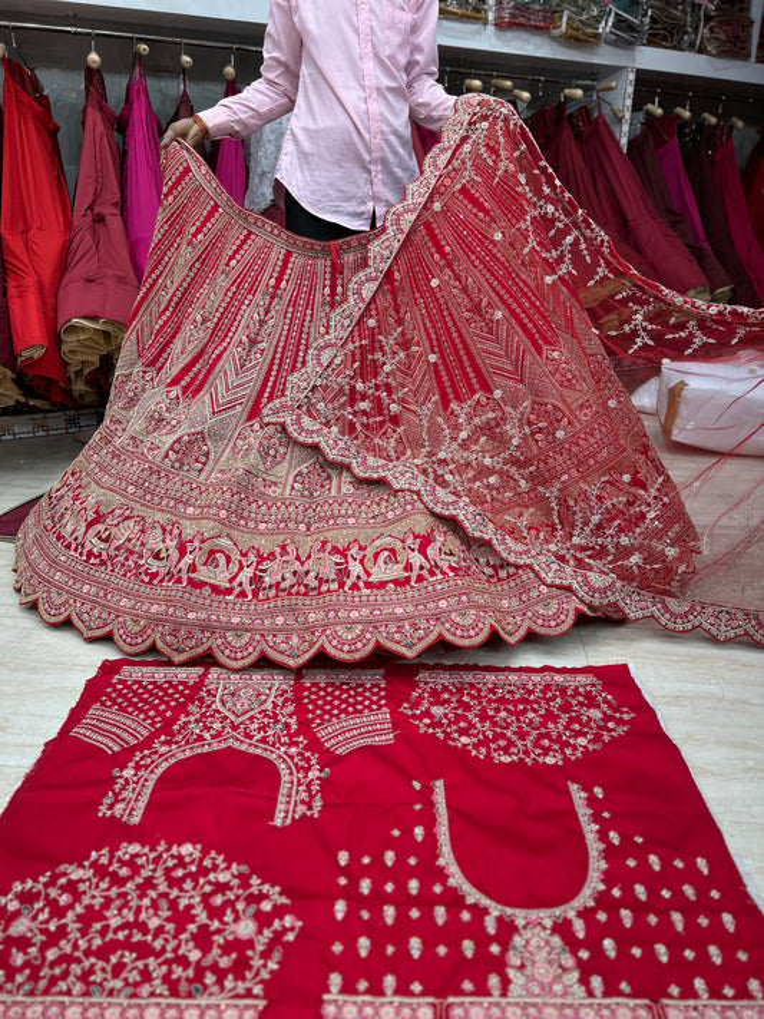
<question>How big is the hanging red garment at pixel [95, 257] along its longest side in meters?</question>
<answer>approximately 1.07 metres</answer>
